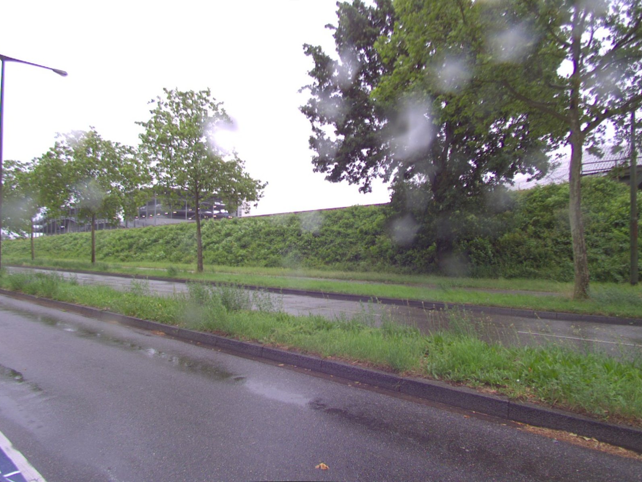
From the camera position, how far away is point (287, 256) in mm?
35511

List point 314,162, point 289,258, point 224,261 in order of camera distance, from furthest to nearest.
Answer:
point 224,261, point 289,258, point 314,162

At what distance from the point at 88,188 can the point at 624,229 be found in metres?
36.7

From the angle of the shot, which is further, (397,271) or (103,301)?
(397,271)

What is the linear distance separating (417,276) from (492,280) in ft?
13.8

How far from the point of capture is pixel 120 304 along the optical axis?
27.6ft

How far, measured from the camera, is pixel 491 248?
81.9 ft

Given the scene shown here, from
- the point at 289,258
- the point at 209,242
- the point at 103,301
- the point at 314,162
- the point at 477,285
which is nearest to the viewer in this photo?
the point at 103,301

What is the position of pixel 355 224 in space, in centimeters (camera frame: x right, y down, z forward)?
(300, -142, 3519)

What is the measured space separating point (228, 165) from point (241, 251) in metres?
18.1

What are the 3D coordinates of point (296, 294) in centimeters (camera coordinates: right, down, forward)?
(-94, 200, 1544)

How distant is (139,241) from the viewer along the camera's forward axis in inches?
2270

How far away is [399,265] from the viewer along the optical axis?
27783 mm

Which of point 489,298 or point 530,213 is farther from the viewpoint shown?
point 530,213

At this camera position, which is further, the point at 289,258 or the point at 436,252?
the point at 289,258

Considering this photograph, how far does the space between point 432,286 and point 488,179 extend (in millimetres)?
9291

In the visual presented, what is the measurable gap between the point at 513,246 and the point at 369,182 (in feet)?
30.6

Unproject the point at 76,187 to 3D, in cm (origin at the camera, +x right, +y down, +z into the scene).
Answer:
(-1830, -386, 2885)

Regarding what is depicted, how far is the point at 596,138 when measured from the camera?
13.6 meters

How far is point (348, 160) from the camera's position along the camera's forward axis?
2189 centimetres

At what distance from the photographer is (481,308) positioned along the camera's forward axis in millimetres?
11394

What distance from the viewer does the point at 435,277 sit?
2428cm

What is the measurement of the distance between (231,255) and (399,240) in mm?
19447
